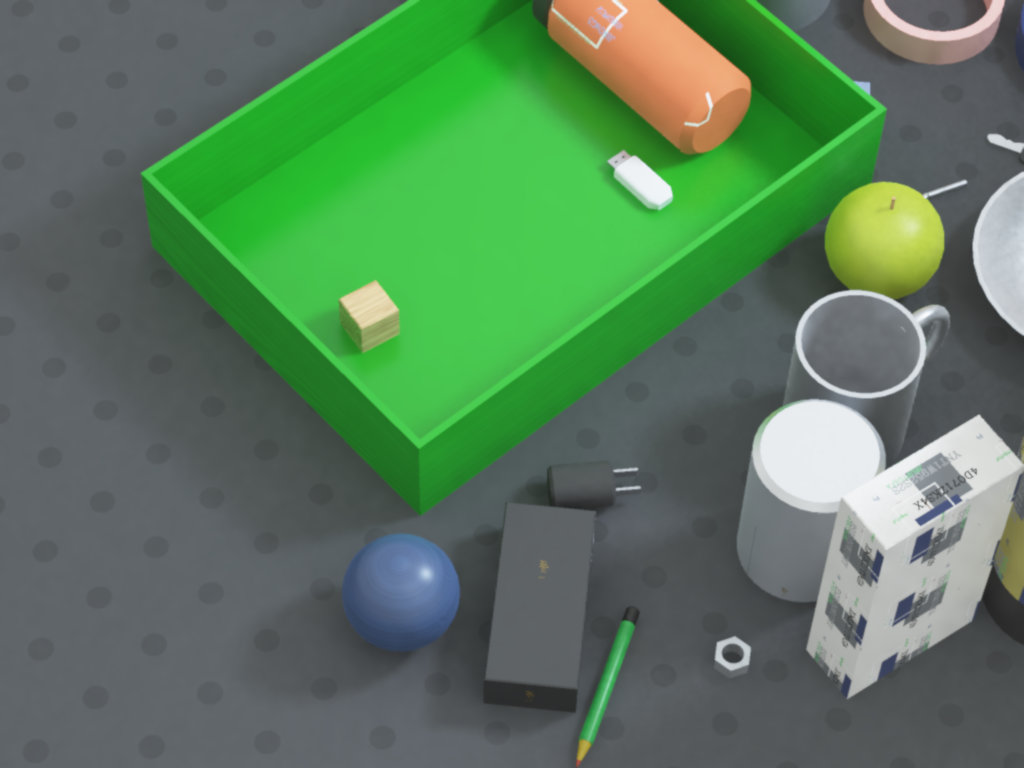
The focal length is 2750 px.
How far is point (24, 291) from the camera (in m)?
1.707
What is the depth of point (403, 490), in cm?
162.0
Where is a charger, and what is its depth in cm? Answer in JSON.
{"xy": [586, 484], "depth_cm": 161.0}
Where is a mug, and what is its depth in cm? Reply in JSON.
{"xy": [865, 358], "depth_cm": 165.6}
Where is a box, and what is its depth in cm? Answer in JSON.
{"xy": [539, 607], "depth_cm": 155.6}
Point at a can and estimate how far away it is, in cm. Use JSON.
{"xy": [801, 492], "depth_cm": 150.8}
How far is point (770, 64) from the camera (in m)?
1.771
